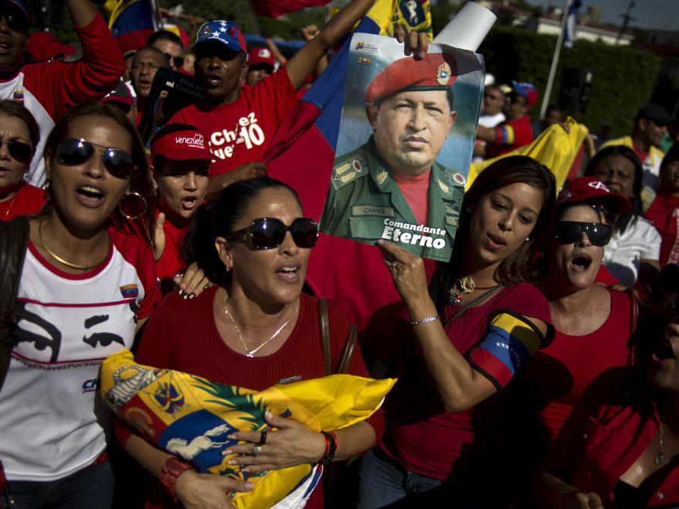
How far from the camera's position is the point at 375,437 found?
2.16 metres

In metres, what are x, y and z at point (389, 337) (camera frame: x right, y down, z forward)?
(0.27, 0.45, 3.07)

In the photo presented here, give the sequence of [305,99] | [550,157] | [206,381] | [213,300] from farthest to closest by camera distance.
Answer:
1. [550,157]
2. [305,99]
3. [213,300]
4. [206,381]

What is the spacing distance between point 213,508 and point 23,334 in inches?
33.8

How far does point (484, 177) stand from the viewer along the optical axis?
2559 mm

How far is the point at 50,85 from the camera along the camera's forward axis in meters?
3.24

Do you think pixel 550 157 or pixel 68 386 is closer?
pixel 68 386

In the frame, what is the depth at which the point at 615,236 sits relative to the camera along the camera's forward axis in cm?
403

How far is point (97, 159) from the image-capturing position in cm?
205

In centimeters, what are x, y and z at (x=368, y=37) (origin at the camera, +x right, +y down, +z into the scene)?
(12, -88, 229)

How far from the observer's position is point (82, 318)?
6.59 feet

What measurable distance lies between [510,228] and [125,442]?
5.69 feet

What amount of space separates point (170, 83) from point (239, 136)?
0.89 meters

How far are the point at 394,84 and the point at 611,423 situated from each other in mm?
1521

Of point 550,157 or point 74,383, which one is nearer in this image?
point 74,383

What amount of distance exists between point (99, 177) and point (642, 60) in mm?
35016

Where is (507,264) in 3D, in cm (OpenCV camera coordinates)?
(75, 4, 250)

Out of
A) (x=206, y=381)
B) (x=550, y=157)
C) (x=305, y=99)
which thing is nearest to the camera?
(x=206, y=381)

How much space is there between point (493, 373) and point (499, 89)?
8129mm

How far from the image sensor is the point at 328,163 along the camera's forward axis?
11.3 ft

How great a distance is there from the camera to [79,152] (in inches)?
78.9

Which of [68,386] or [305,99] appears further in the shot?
[305,99]

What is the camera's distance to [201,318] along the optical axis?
2.16m
